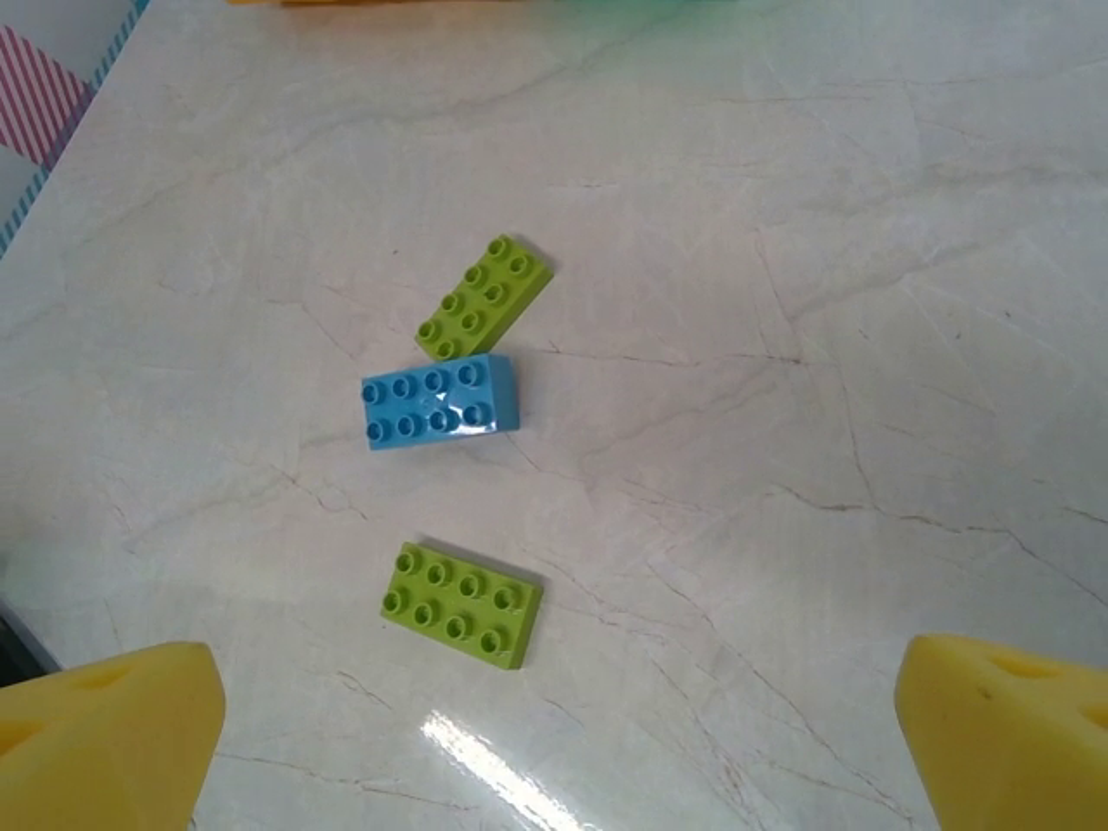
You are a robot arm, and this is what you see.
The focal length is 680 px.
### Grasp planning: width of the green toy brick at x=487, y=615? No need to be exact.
I'd put it at 3 centimetres.

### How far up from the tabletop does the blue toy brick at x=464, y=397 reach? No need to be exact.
It's 3 centimetres tall.

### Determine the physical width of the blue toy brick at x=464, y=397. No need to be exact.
I'd put it at 3 centimetres.

